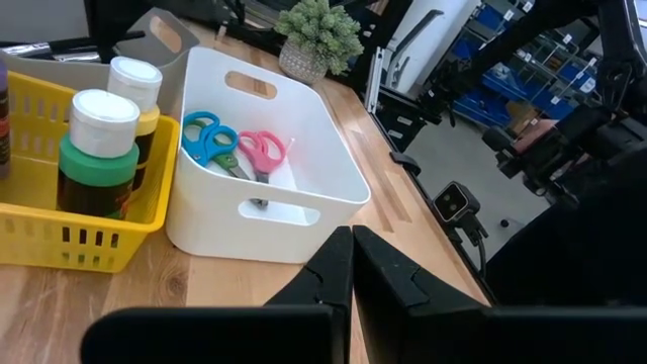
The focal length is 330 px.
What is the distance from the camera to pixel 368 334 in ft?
0.27

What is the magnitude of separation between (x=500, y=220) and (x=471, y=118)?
262.4 centimetres

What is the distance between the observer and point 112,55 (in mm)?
353

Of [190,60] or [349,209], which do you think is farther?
[190,60]

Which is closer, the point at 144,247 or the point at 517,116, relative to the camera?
the point at 144,247

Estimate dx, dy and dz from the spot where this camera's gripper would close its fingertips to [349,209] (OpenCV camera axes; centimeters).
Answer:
(0.7, -0.2, 12.1)

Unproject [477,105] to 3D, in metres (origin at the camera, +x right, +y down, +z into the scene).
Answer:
(2.241, -1.176, 4.799)

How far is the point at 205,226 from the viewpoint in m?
0.21

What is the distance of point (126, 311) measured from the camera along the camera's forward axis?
0.114ft

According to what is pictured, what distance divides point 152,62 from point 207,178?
0.26m

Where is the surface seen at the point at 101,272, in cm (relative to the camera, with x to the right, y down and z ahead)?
(-13.5, 5.2, 19.5)

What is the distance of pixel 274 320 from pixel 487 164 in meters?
4.46

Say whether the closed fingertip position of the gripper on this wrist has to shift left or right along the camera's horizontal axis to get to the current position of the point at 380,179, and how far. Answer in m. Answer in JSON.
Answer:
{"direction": "right", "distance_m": 0.069}

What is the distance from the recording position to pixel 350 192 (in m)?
0.27

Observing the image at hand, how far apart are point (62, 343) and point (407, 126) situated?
0.82 m

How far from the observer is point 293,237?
23.9 cm

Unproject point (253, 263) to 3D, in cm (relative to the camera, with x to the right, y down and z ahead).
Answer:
(-5.6, 6.0, 25.3)

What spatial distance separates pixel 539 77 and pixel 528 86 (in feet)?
0.59

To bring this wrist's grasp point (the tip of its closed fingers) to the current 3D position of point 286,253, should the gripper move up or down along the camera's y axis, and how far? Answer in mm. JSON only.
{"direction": "down", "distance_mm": 33}

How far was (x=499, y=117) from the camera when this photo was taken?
16.020 feet

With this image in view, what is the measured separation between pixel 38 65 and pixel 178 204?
0.14 m

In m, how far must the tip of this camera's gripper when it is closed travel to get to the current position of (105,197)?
0.14

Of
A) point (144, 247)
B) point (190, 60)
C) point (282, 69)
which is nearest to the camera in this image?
point (144, 247)

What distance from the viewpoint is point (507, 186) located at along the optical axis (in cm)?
374.1

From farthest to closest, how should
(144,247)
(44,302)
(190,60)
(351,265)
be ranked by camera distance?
1. (190,60)
2. (144,247)
3. (44,302)
4. (351,265)

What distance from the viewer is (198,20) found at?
61.6 centimetres

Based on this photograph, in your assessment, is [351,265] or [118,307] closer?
[351,265]
